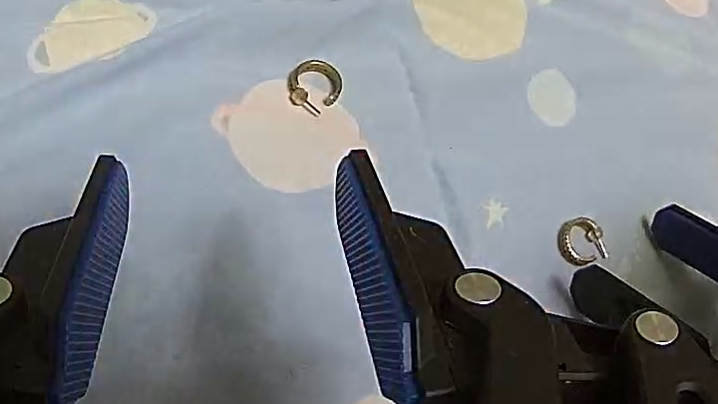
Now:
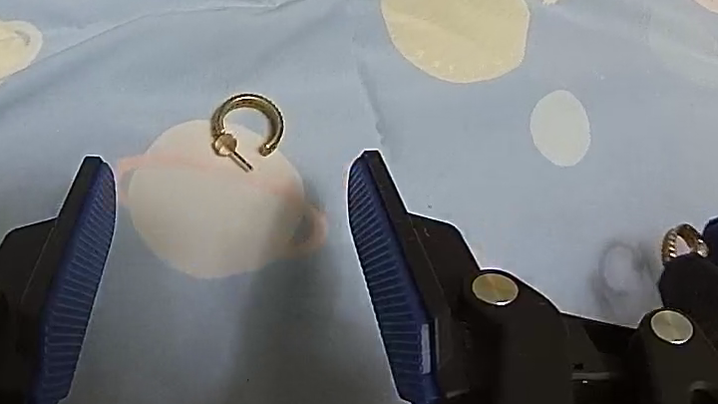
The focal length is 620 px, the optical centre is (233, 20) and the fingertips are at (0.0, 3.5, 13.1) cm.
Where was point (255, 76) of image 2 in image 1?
[319, 49]
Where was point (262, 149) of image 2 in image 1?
[326, 101]
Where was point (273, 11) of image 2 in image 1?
[332, 1]
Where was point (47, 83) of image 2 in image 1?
[159, 51]
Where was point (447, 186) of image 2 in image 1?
[462, 136]
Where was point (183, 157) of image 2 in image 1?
[268, 105]
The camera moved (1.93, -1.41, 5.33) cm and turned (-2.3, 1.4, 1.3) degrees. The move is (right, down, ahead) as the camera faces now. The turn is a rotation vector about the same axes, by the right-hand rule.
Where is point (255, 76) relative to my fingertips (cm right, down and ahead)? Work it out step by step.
Match in image 1: (319, 49)
Lens distortion: small
With the camera's turn undone = (319, 49) rotated by (2.3, -1.4, -1.3) degrees = (304, 22)
Parallax in y = 22 − 76 = -54 px
Pixels from centre = 22 − 20 = 2 px
Depth = (focal length × move down − pixels from centre × move ahead) ÷ parallax = (620 × (-1.41) − 2 × 5.33) ÷ (-54) = (-874.2 − 10.66) ÷ (-54) = -884.86 ÷ (-54) = 16.4 cm
Right of the camera = (x − centre x) × depth ÷ focal length = (255 − 233) × 16.4 ÷ 620 = 0.6 cm
Down from the camera = (y − centre y) × depth ÷ focal length = (76 − 20) × 16.4 ÷ 620 = 1.5 cm
Offset = (right, down, depth) − fingertips = (0.6, 1.5, 16.4) − (0.0, 3.5, 13.1) = (0.6, -2.0, 3.3) cm
Would the fingertips close on that exact spot? no
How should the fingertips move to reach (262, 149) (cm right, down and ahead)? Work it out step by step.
Match in image 1: (326, 101)
Lens distortion: small
With the camera's turn undone = (326, 101) rotated by (2.3, -1.4, -1.3) degrees = (312, 74)
Parallax in y = 74 − 149 = -75 px
Pixels from centre = 74 − 20 = 54 px
Depth = (focal length × move down − pixels from centre × move ahead) ÷ parallax = (620 × (-1.41) − 54 × 5.33) ÷ (-75) = (-874.2 − 287.82) ÷ (-75) = -1162.02 ÷ (-75) = 15.5 cm
Right of the camera = (x − centre x) × depth ÷ focal length = (262 − 233) × 15.5 ÷ 620 = 0.7 cm
Down from the camera = (y − centre y) × depth ÷ focal length = (149 − 20) × 15.5 ÷ 620 = 3.2 cm
Offset = (right, down, depth) − fingertips = (0.7, 3.2, 15.5) − (0.0, 3.5, 13.1) = (0.7, -0.3, 2.4) cm
Would the fingertips close on that exact spot? no
